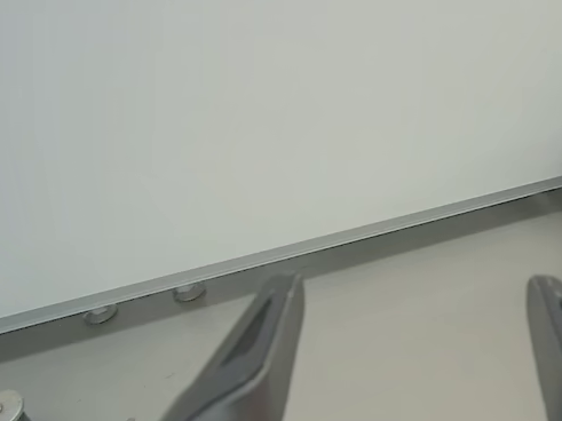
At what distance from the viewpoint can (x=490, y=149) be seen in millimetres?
721

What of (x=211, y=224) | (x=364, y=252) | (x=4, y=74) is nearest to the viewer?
(x=4, y=74)

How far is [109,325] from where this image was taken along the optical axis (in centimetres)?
79.8

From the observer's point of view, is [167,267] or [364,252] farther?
[364,252]

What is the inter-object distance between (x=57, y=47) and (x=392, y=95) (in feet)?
1.085

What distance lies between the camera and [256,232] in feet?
2.348

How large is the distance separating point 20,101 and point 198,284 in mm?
327

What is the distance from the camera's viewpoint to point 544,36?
648mm

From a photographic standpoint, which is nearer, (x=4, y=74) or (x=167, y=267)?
(x=4, y=74)

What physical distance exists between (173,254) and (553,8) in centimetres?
53.0

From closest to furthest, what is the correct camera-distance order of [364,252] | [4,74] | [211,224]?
1. [4,74]
2. [211,224]
3. [364,252]

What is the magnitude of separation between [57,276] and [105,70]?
24.8cm

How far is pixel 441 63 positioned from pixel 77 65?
36.9 centimetres

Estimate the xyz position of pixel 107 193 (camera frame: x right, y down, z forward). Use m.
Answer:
(-0.180, -0.014, 0.650)

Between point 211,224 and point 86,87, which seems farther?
point 211,224

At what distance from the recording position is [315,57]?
24.13 inches

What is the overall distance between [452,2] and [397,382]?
0.426 meters

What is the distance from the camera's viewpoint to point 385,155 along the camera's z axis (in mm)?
692

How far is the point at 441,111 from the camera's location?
0.677 metres

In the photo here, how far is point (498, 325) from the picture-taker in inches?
26.39

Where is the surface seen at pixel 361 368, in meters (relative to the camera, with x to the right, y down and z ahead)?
(0.094, 0.190, 0.655)

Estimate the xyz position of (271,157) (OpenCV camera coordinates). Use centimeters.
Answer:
(-0.7, -5.9, 66.4)

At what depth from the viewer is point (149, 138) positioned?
0.627m
